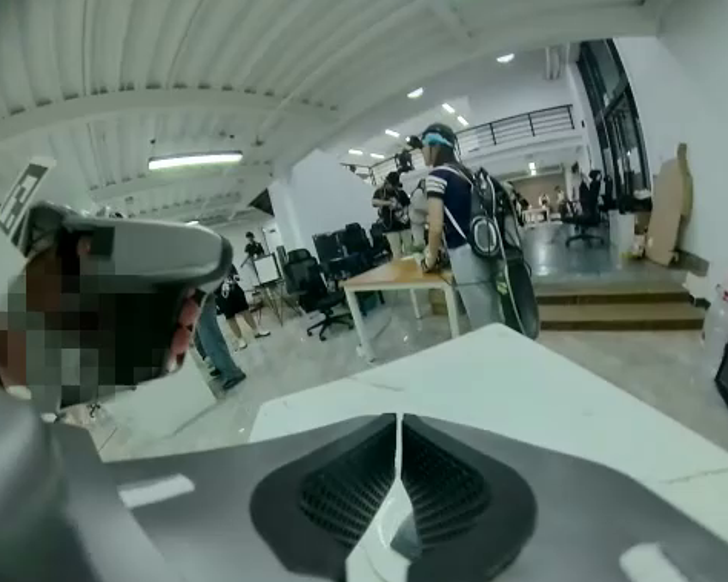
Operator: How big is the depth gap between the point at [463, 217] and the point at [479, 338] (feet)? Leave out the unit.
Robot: 1.7
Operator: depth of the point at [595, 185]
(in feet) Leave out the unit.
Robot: 7.2
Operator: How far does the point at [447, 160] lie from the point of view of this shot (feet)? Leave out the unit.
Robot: 3.6
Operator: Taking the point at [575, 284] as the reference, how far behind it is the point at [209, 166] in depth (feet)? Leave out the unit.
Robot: 5.2
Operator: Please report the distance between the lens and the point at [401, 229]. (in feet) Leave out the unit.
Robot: 9.5
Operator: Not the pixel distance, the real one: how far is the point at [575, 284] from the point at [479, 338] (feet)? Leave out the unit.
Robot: 6.7
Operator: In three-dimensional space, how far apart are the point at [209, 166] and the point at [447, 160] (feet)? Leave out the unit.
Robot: 12.6
